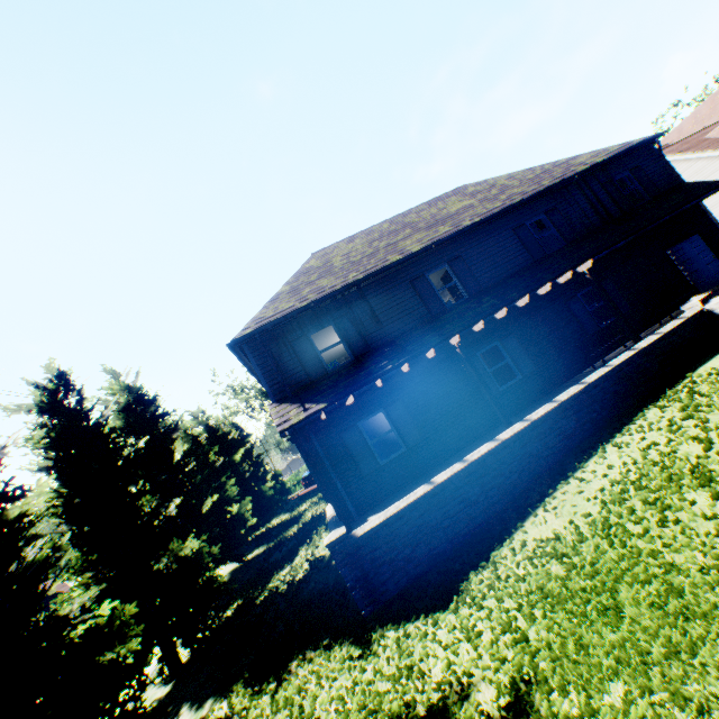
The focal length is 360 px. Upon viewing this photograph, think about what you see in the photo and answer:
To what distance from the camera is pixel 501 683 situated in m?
3.77

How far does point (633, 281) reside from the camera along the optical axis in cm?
1458

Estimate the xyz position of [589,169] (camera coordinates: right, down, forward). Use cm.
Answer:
(970, -804, 1518)

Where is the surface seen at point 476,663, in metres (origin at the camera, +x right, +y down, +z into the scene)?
(1.38, 3.58, 4.24)

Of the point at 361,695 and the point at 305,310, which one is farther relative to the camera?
the point at 305,310

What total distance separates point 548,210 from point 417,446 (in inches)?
442

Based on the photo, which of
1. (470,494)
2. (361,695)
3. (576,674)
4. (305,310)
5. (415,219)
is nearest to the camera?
(576,674)

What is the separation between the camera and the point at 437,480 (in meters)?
6.93

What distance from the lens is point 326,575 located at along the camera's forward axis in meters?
9.41

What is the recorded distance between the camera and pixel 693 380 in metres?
6.93

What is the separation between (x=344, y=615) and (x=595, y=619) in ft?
16.5

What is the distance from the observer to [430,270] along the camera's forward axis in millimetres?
13680

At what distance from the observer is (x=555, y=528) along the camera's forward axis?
17.9 feet

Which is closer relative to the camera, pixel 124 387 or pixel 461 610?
pixel 461 610

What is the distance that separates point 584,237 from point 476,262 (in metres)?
4.80

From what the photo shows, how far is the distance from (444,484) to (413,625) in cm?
230

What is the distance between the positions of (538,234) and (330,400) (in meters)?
11.2

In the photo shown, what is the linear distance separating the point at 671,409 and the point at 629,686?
5057 millimetres

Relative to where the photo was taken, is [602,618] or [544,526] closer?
[602,618]

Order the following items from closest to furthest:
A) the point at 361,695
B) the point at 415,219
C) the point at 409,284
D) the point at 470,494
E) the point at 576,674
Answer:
1. the point at 576,674
2. the point at 361,695
3. the point at 470,494
4. the point at 409,284
5. the point at 415,219

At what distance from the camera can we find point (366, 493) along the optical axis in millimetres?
11492

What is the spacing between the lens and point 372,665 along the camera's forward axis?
18.0ft

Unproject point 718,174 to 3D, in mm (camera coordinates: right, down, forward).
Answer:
(20920, -10771, 20953)
